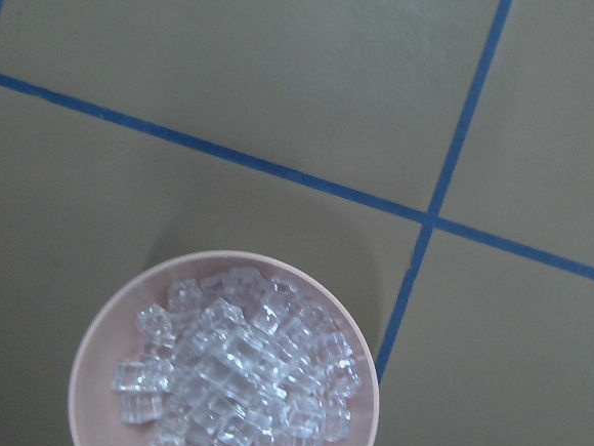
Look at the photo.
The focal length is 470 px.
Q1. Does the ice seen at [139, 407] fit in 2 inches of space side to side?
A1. Yes

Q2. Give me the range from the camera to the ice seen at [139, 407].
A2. Estimated at 13.8 inches.

